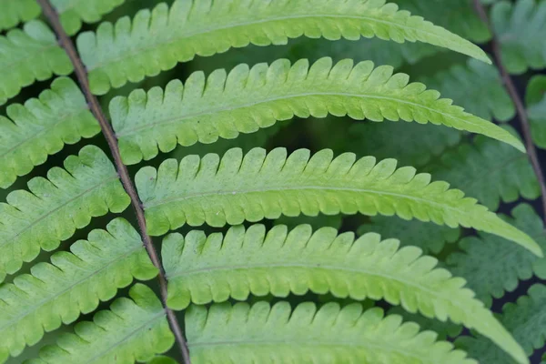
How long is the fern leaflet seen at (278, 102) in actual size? 98 mm
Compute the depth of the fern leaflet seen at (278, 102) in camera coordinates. 218 mm
